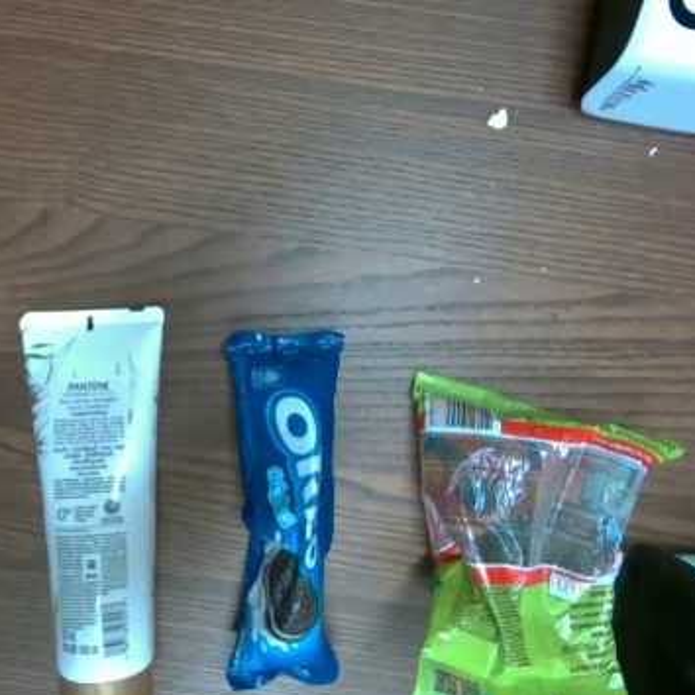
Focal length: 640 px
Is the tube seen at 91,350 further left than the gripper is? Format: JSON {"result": true}
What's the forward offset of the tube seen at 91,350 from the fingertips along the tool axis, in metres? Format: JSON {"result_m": 0.236}
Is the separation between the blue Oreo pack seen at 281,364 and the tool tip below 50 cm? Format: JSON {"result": true}
